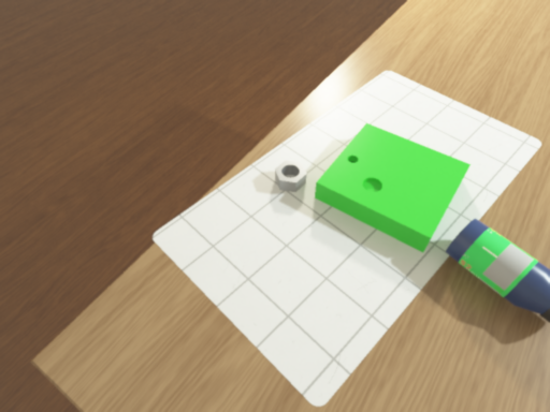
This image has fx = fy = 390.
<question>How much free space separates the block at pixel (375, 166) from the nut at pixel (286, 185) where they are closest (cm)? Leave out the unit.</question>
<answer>1.9</answer>
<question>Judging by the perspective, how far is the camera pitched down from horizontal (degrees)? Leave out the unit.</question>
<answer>52</answer>
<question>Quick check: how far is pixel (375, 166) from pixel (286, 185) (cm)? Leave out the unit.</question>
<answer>10.1</answer>
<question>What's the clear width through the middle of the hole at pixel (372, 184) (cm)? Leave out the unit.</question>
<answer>2.1</answer>
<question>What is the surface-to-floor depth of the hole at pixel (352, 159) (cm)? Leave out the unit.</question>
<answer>0.9</answer>
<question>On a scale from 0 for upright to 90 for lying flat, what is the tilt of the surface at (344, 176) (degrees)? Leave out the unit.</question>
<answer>90</answer>
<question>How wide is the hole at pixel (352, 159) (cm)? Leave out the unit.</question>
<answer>1.3</answer>
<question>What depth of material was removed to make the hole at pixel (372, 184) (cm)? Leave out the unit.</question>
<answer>0.6</answer>
